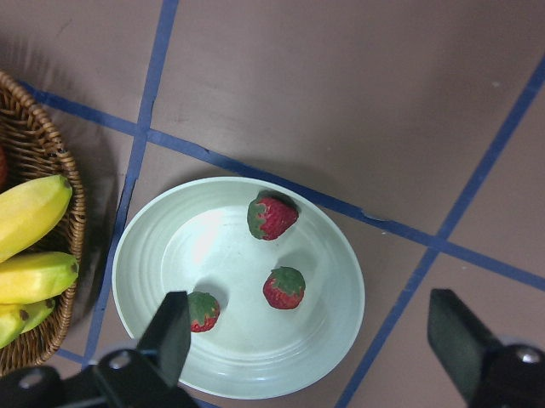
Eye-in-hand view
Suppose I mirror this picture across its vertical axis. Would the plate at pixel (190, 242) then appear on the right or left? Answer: Right.
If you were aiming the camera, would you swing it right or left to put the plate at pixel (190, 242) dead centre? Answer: Left.
